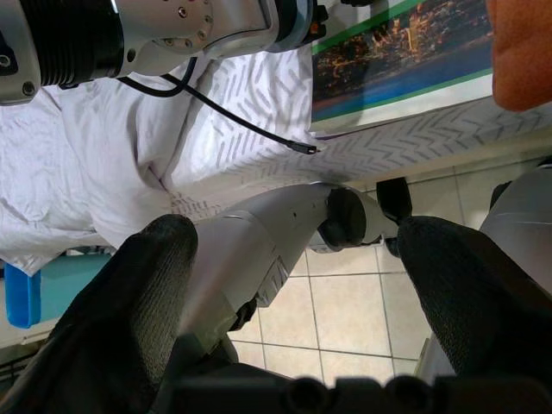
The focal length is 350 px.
Could you estimate how far point x=314, y=323 is from the camera? A rough figure will do.
91 centimetres
Give the depth of point x=423, y=32 relative to the camera. A rough figure will do.
28 centimetres
Tell me the distance from the viewpoint to point x=243, y=212. A rough figure will do.
31 centimetres
Report the depth value at point x=440, y=108. A rough figure will do.
28 centimetres
